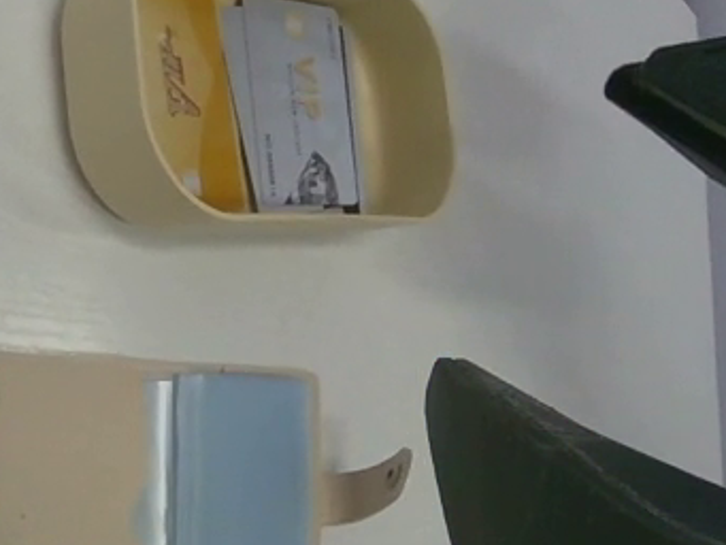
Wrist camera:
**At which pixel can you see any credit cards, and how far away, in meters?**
265,103, 0.36 meters

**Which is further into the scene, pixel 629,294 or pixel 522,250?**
Pixel 629,294

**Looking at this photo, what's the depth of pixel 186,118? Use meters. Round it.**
0.33 meters

